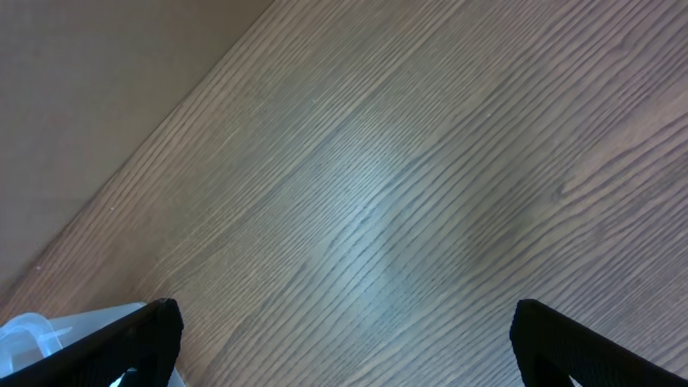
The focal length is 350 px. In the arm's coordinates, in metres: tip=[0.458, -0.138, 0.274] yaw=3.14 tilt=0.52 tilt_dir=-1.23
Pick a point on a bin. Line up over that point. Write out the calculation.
Bin: pixel (44, 329)
Spot straight below the gripper: (391, 241)
Error right in the image ≈ -0.295 m
Error up in the image ≈ -0.074 m
Image right, in the arm's axes = (cos(yaw), sin(yaw)) = (cos(3.14), sin(3.14)) = (-1.000, 0.002)
Image up, in the arm's axes = (-sin(yaw), cos(yaw)) = (-0.002, -1.000)
Move = error right * image right + error up * image up = -0.295 * (-1.000, 0.002) + (-0.074) * (-0.002, -1.000) = (0.295, 0.073) m
Goal = tip + move = (0.458, -0.138) + (0.295, 0.073) = (0.753, -0.065) m
Length of the move = sqrt(0.295^2 + 0.073^2) = 0.304 m
Lined up before the move (within 0.02 m)? 0.304 >= 0.02, so no
